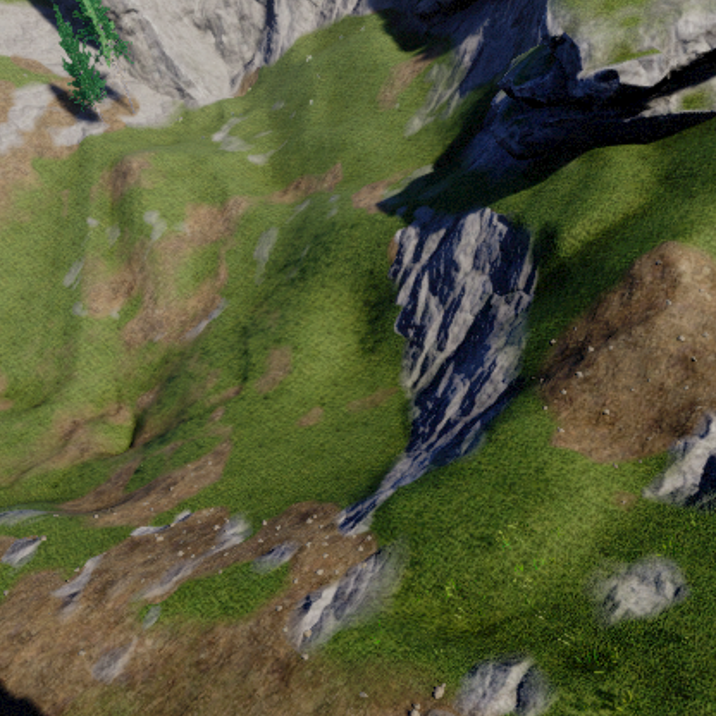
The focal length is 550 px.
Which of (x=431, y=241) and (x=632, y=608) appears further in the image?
(x=431, y=241)

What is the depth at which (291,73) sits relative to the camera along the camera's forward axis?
67.3m

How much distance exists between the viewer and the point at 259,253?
1968 inches

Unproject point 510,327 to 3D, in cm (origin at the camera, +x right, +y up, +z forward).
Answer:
(808, 145, 2958)

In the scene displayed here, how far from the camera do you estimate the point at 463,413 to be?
27.8 meters

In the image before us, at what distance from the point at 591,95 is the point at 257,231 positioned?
3059 centimetres

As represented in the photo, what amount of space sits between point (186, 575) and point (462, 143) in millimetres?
39963

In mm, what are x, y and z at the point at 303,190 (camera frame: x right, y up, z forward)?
(-5177, 15692, 54659)

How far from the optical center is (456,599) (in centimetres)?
1824

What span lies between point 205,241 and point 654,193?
38.1 meters

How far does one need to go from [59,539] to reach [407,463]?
17653 millimetres

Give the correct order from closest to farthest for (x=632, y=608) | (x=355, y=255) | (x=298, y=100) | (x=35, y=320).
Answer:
(x=632, y=608) → (x=355, y=255) → (x=35, y=320) → (x=298, y=100)

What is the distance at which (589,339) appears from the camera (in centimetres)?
2496

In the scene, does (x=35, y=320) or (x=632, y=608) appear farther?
(x=35, y=320)

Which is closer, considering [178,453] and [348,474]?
[348,474]

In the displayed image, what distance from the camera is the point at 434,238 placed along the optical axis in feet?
125

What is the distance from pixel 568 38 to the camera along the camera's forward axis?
98.1ft

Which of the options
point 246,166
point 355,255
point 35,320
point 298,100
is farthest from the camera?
point 298,100

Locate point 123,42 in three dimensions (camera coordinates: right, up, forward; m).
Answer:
(-25.21, 33.41, 63.01)

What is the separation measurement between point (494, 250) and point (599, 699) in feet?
81.7

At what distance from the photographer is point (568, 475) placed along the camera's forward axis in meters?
19.8

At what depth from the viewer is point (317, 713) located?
15.4 metres

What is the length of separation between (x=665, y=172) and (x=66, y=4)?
235 feet
